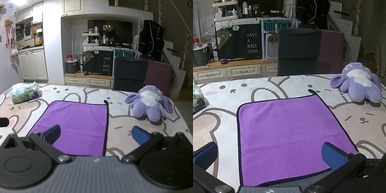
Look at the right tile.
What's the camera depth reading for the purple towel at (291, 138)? 39 centimeters
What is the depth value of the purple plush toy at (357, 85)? 55 centimeters
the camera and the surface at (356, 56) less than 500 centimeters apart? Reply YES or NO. YES
